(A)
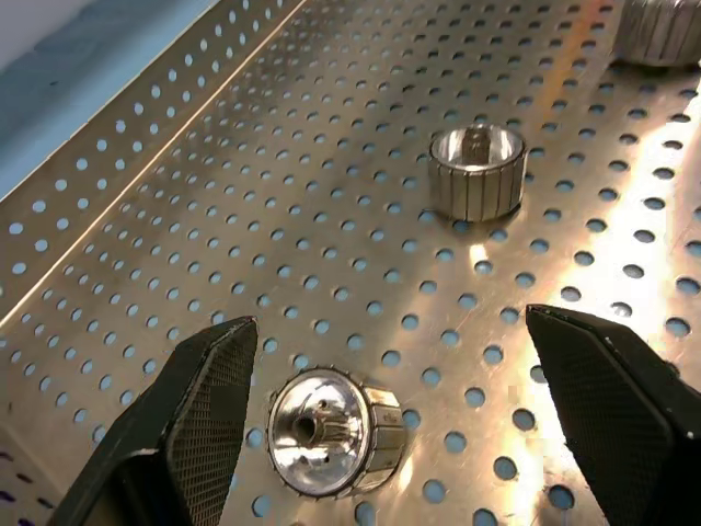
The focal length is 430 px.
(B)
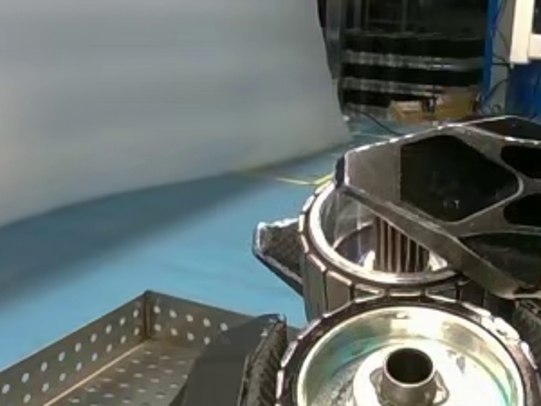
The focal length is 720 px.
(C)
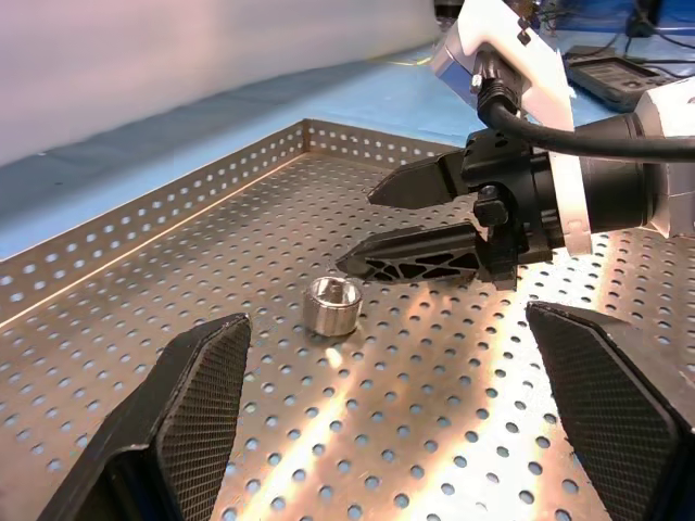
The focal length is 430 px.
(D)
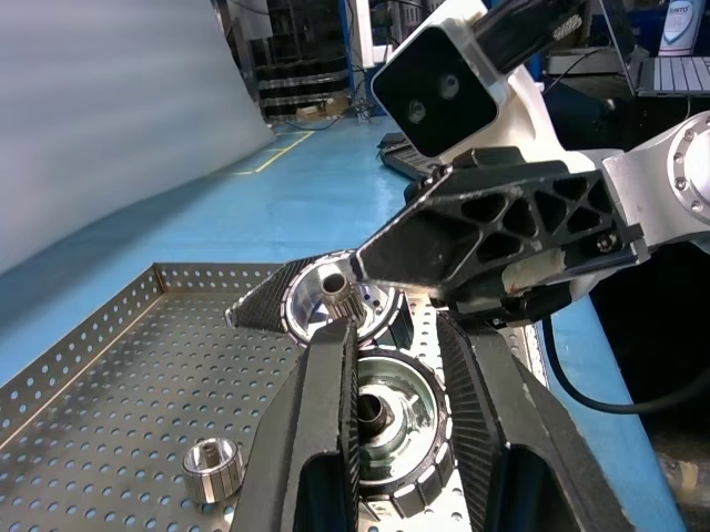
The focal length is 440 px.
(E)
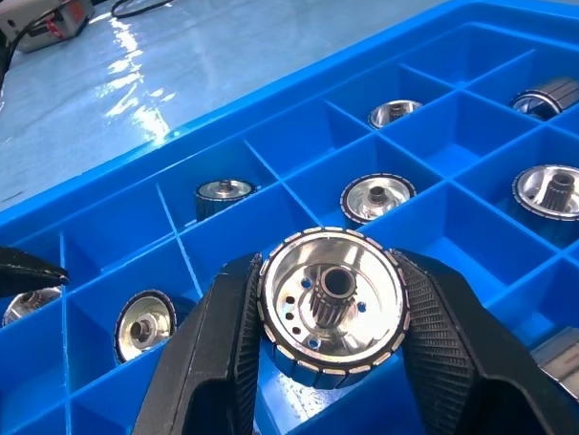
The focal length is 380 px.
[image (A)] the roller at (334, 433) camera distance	12.3 cm
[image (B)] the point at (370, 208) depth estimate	10.0 cm
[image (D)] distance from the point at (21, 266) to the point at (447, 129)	64.0 cm
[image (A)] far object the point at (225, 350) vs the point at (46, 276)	the point at (46, 276)
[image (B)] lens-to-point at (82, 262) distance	64.0 cm
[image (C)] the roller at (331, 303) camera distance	25.7 cm
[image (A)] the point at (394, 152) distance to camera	22.3 cm
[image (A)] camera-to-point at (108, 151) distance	24.8 cm
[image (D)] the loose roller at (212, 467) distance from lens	24.6 cm
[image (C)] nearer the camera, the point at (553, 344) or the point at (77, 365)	the point at (553, 344)
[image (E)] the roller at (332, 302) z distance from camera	8.3 cm
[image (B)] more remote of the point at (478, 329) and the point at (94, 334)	the point at (94, 334)
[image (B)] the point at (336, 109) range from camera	114.0 cm
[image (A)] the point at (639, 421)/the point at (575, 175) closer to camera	the point at (639, 421)
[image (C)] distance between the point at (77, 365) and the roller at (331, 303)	15.5 cm
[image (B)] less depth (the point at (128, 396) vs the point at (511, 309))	the point at (511, 309)
